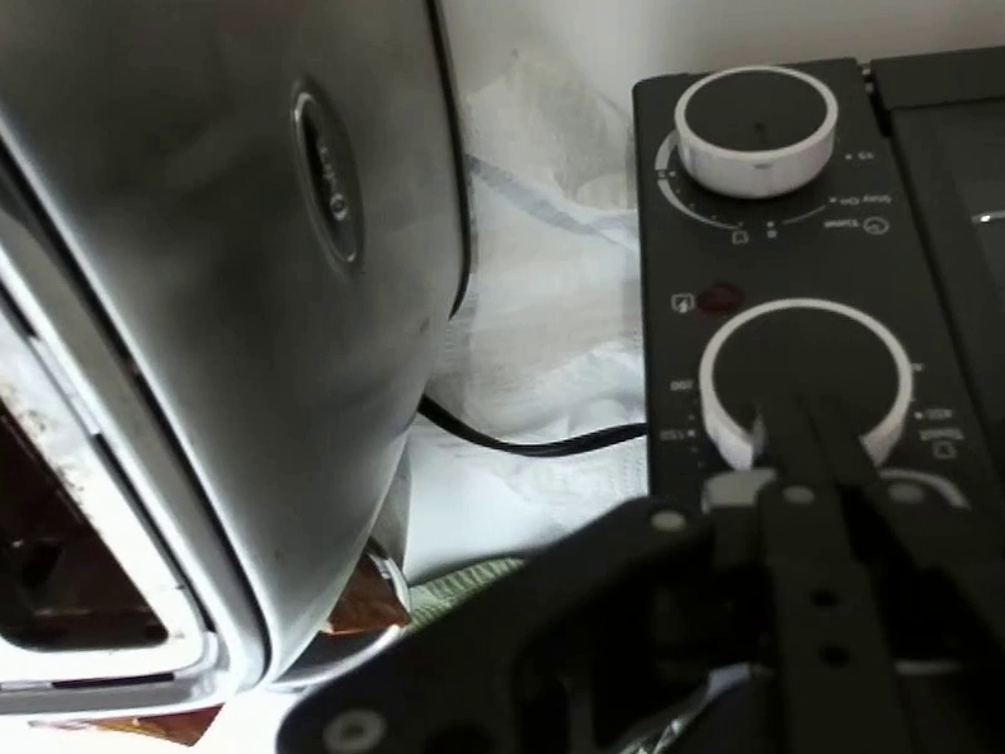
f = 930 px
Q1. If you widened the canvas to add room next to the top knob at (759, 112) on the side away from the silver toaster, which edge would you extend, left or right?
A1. Right

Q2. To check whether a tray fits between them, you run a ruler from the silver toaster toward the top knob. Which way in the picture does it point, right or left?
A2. Right

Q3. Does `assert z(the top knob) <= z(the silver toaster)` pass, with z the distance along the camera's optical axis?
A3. No

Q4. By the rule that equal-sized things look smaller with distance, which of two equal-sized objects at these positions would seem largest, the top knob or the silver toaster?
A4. The silver toaster

